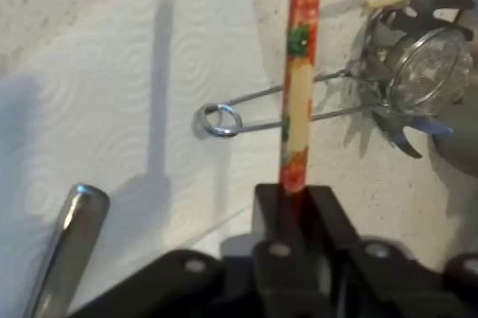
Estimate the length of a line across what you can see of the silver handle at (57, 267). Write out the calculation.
Real size: about 1.5 cm
Edges: (43, 262), (81, 277)
Apparent size = sqrt((81 - 43)^2 + (277 - 262)^2) = 41 px
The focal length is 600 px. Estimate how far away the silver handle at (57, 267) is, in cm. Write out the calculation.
Distance = focal length * real size / apparent size = 600 * 1.5 / 41 = 22.0 cm
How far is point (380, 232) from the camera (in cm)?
41.1
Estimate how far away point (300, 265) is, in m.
0.121
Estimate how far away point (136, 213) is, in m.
0.236
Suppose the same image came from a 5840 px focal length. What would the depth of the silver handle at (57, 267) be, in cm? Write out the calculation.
Distance = focal length * real size / apparent size = 5840 * 1.5 / 41 = 213.7 cm
